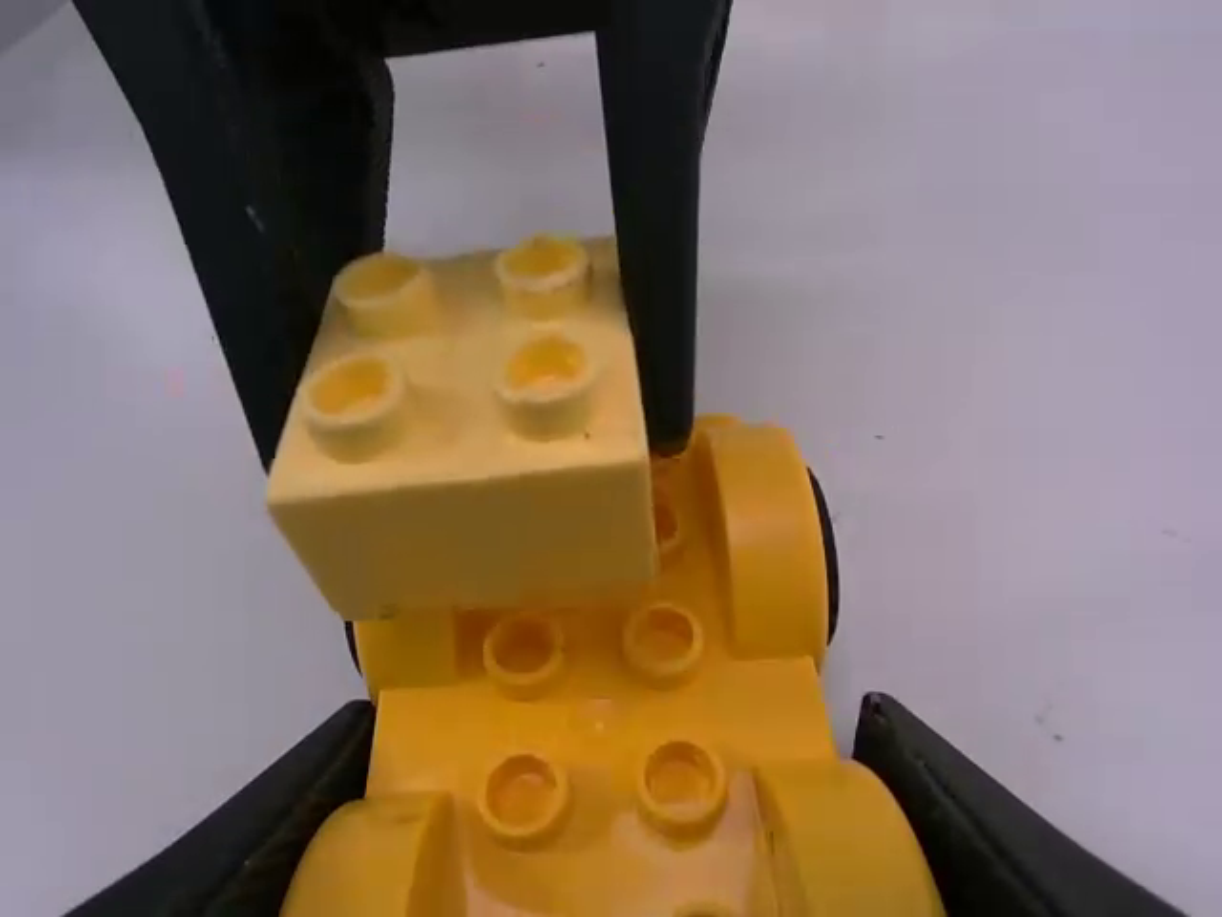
Prompt: how far away is the block @ (461, 467) from the camera in this shot
In millimetres, please. Reply in plain English.
Response: Roughly 65 mm from the viewpoint.

Prompt: open gripper how much for the block @ (461, 467) (millimetres)? Reply in plain English.
Response: Around 32 mm, I'd say.

